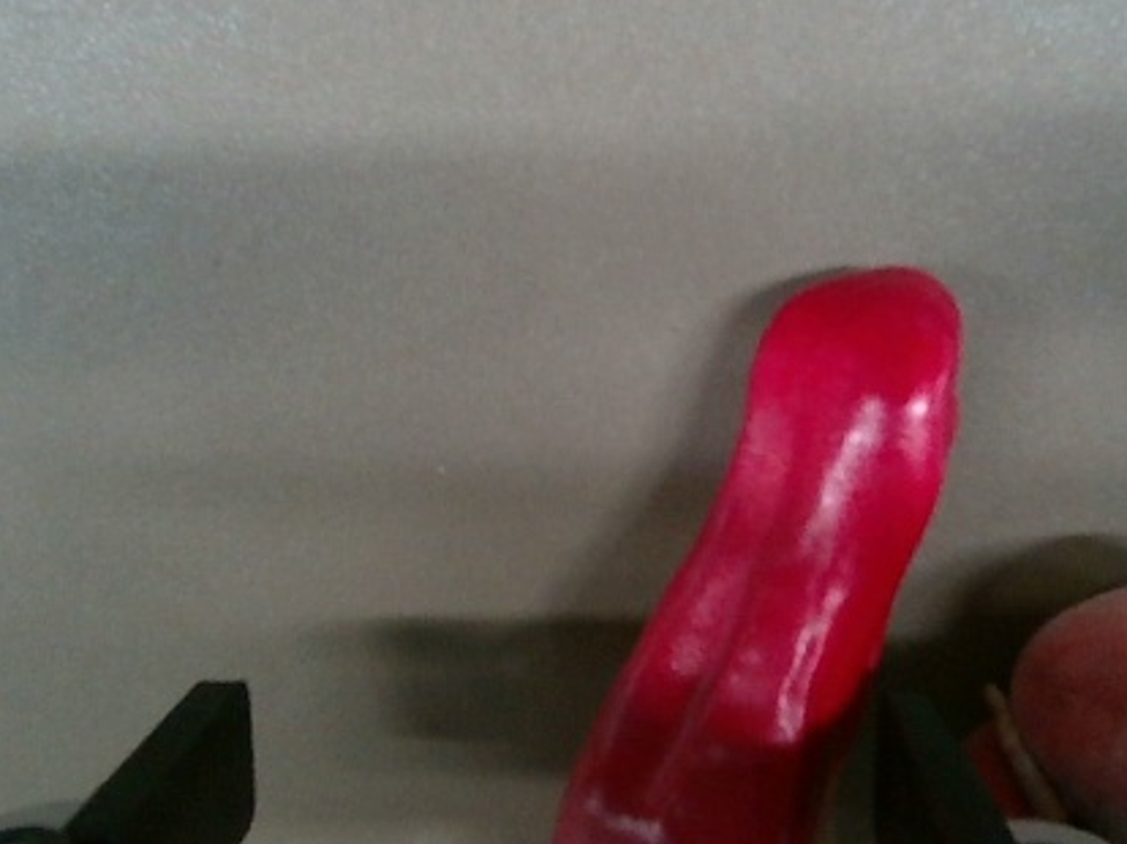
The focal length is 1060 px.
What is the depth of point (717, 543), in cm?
13.7
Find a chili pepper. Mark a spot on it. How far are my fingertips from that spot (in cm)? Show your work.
Where the fingertips would meet: at (563, 751), depth ≈ 16.4 cm
Chili pepper: at (725, 722), depth ≈ 13.3 cm
Forward = object depth - fingertip depth = 13.3 - 16.4 = -3.1 cm
Right of the fingertips ≈ 2.2 cm
Down from the fingertips ≈ -1.5 cm
Total distance = √(forward² + right² + down²) = √((-3.1)² + 2.2² + (-1.5)²) = 4.1 cm
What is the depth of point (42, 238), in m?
0.15
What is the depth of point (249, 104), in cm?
14.4
